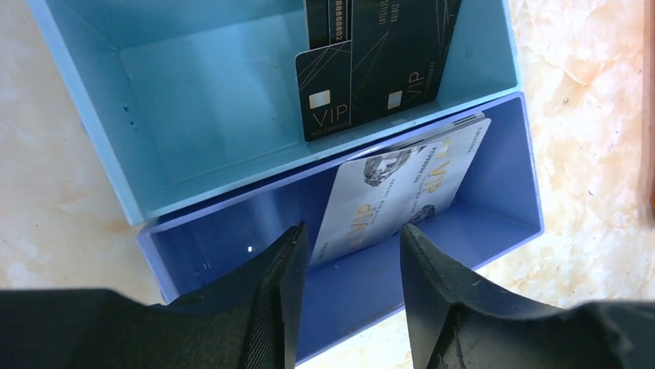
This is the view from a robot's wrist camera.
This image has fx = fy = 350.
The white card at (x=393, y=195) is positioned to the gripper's right.
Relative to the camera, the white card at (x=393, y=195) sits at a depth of 0.177 m.
